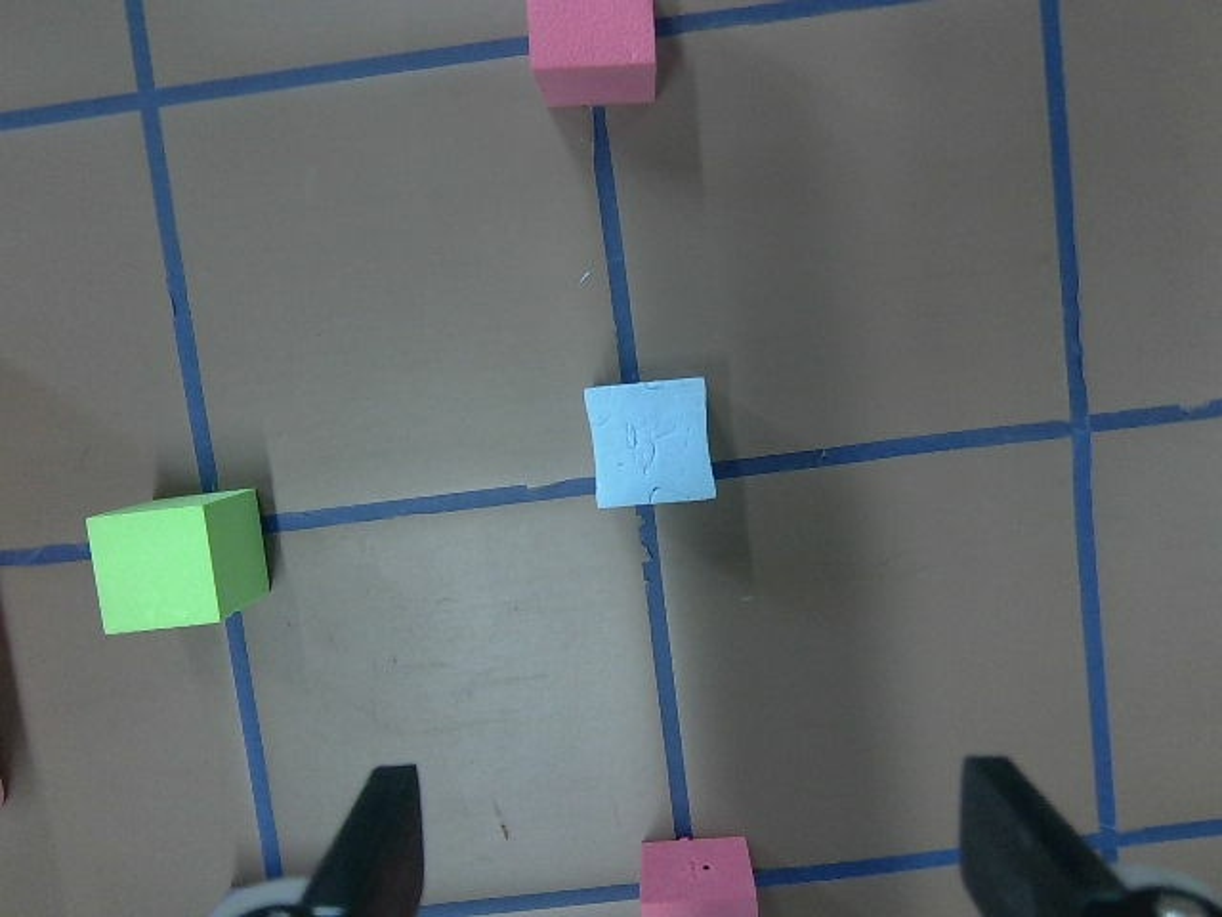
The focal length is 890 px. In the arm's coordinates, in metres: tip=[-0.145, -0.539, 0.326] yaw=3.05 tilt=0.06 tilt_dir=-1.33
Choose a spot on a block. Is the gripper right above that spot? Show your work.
Block: pixel (180, 562)
Where the gripper would land: (655, 530)
Error right in the picture ≈ -0.236 m
Error up in the picture ≈ -0.005 m
Picture right, in the arm's axes = (cos(yaw), sin(yaw)) = (cos(3.05), sin(3.05)) = (-0.996, 0.091)
Picture up, in the arm's axes = (-sin(yaw), cos(yaw)) = (-0.091, -0.996)
Move = error right × picture right + error up × picture up = -0.236 × (-0.996, 0.091) + (-0.005) × (-0.091, -0.996) = (0.236, -0.016) m
Goal = tip + move = (-0.145, -0.539) + (0.236, -0.016) = (0.091, -0.555) m
Distance to move = √(0.236² + (-0.016)²) = 0.237 m
Lined up (within 0.02 m)? 0.237 ≥ 0.02, so no
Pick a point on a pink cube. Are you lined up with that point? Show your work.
Pink cube: pixel (690, 877)
Where the gripper would land: (655, 530)
Error right in the picture ≈ 0.016 m
Error up in the picture ≈ -0.184 m
Picture right, in the arm's axes = (cos(yaw), sin(yaw)) = (cos(3.05), sin(3.05)) = (-0.996, 0.091)
Picture up, in the arm's axes = (-sin(yaw), cos(yaw)) = (-0.091, -0.996)
Move = error right × picture right + error up × picture up = 0.016 × (-0.996, 0.091) + (-0.184) × (-0.091, -0.996) = (0.001, 0.185) m
Goal = tip + move = (-0.145, -0.539) + (0.001, 0.185) = (-0.144, -0.354) m
Distance to move = √(0.001² + 0.185²) = 0.185 m
Lined up (within 0.02 m)? 0.185 ≥ 0.02, so no
